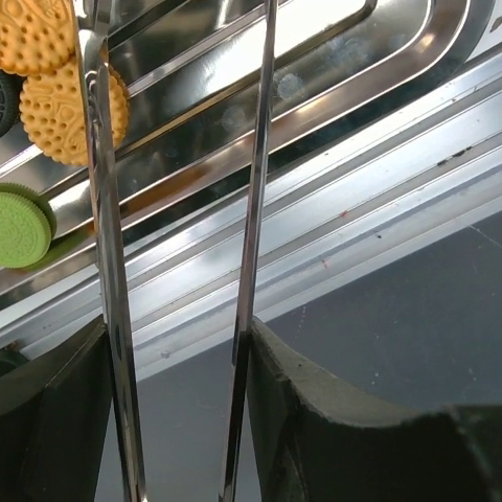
If the orange cookie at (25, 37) swapped spots with whatever lies at the centre of the frame, would the orange cookie head right or left?
right
To tow the orange cookie toward the nearer side edge of the picture, do you pull it right?
no
